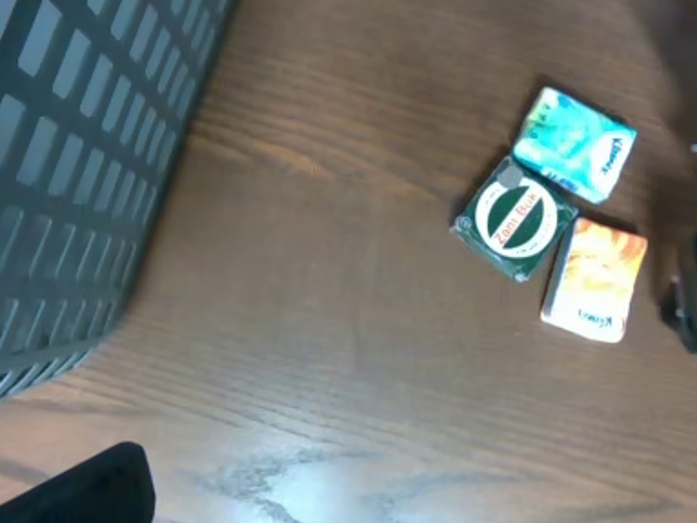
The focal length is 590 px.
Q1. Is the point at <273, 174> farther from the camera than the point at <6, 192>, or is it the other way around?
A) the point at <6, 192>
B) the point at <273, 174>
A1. B

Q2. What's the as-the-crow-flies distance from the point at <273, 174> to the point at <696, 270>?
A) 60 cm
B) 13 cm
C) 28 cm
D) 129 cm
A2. C

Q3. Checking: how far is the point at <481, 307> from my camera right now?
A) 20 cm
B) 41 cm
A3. B

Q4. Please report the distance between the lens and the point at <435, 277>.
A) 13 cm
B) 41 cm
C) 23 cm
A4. B

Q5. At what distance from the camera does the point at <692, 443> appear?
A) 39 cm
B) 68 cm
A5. A

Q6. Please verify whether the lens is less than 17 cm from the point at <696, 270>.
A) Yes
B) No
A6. B

